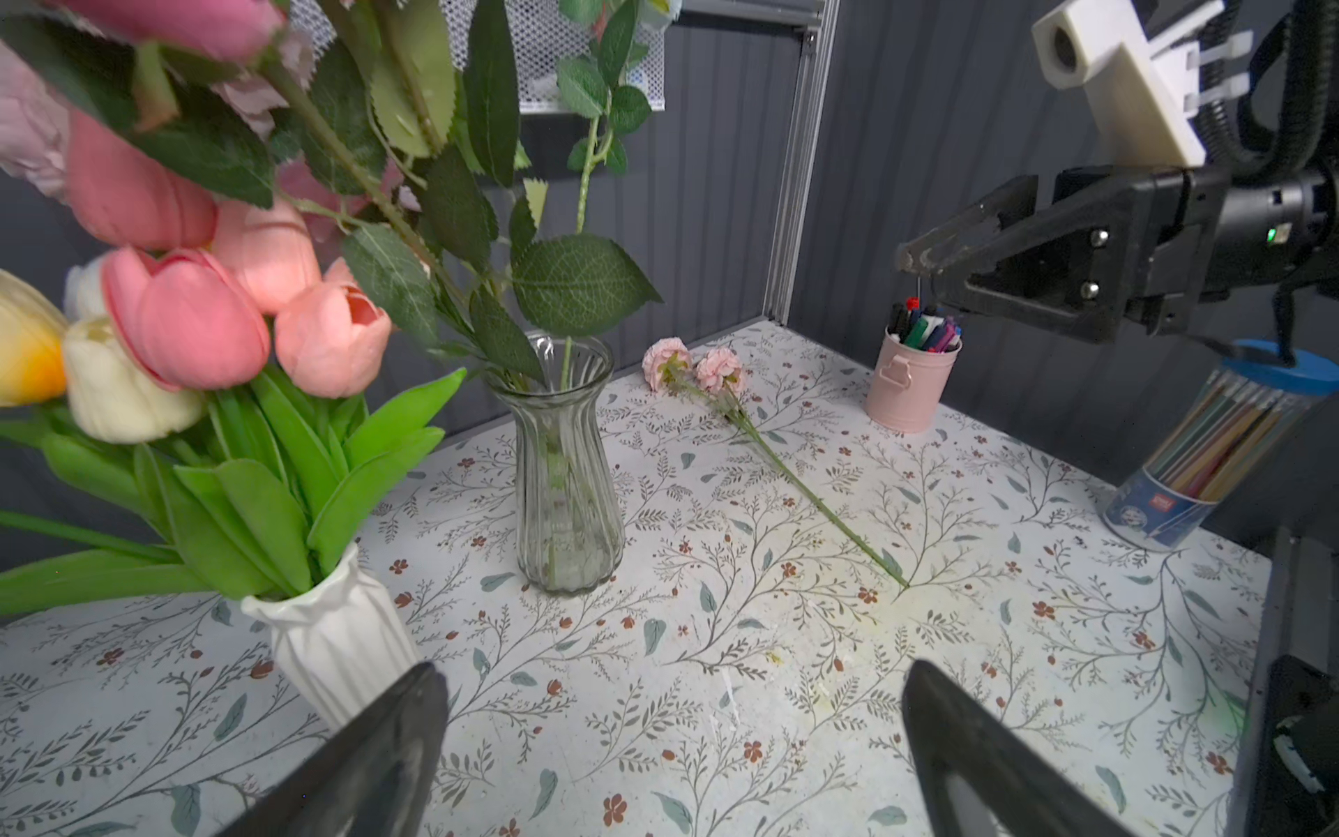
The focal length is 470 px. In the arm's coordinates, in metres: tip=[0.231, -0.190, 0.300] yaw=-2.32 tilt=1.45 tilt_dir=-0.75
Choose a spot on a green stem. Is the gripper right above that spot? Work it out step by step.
Green stem: pixel (118, 545)
Going straight down, the gripper lands: below the picture
Offset right in the picture: about -0.218 m
Offset up in the picture: about 0.076 m
Picture right, in the arm's axes = (cos(yaw), sin(yaw)) = (cos(-2.32), sin(-2.32)) = (-0.681, -0.732)
Picture up, in the arm's axes = (-sin(yaw), cos(yaw)) = (0.732, -0.681)
Move = offset right * picture right + offset up * picture up = -0.218 * (-0.681, -0.732) + 0.076 * (0.732, -0.681) = (0.204, 0.108) m
Target = tip + move = (0.231, -0.190) + (0.204, 0.108) = (0.435, -0.082) m
Length of the move = sqrt(0.204^2 + 0.108^2) = 0.231 m
Lined up (within 0.02 m)? 0.231 >= 0.02, so no
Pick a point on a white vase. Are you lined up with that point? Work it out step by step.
White vase: pixel (341, 643)
Going straight down, the gripper lands: below the picture
Offset right in the picture: about -0.174 m
Offset up in the picture: about 0.093 m
Picture right, in the arm's axes = (cos(yaw), sin(yaw)) = (cos(-2.32), sin(-2.32)) = (-0.681, -0.732)
Picture up, in the arm's axes = (-sin(yaw), cos(yaw)) = (0.732, -0.681)
Move = offset right * picture right + offset up * picture up = -0.174 * (-0.681, -0.732) + 0.093 * (0.732, -0.681) = (0.187, 0.064) m
Target = tip + move = (0.231, -0.190) + (0.187, 0.064) = (0.418, -0.126) m
Length of the move = sqrt(0.187^2 + 0.064^2) = 0.198 m
Lined up (within 0.02 m)? 0.198 >= 0.02, so no
